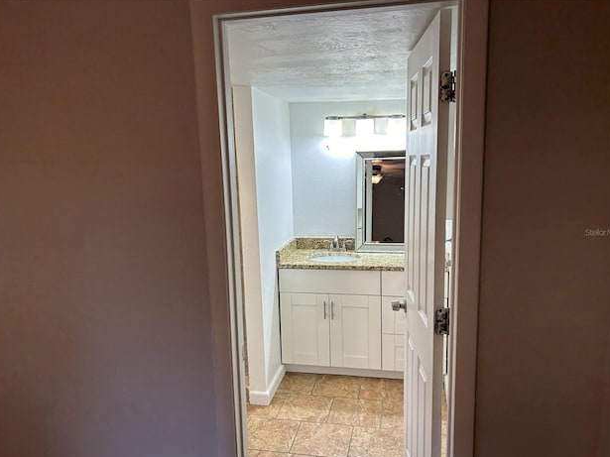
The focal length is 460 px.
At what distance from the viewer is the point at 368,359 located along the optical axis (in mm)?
3246

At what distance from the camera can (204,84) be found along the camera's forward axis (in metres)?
1.32

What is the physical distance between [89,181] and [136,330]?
1.64 ft

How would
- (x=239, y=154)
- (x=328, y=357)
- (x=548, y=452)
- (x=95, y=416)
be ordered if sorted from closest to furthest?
1. (x=548, y=452)
2. (x=95, y=416)
3. (x=239, y=154)
4. (x=328, y=357)

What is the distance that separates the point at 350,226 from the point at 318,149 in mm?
676

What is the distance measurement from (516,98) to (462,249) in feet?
1.37

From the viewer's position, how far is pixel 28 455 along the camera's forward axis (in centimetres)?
165

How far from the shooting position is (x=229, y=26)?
1.34 metres

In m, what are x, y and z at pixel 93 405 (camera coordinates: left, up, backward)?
(0.73, -0.62, -1.58)

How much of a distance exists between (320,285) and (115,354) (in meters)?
1.82

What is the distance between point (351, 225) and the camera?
371cm

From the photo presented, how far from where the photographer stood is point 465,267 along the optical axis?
1258 mm

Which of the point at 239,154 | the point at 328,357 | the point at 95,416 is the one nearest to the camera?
the point at 95,416

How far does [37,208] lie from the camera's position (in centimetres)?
147

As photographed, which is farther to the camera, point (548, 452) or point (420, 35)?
point (420, 35)

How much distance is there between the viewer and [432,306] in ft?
4.79

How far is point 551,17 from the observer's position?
114 cm

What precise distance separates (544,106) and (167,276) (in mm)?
1184

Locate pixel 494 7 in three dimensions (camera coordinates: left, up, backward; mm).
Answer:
(-477, 557, -1151)

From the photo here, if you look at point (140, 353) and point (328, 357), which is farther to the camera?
point (328, 357)

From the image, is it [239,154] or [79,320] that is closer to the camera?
[79,320]

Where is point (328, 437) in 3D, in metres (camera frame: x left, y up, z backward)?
(-0.14, -1.22, -2.64)

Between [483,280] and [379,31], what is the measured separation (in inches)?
35.1
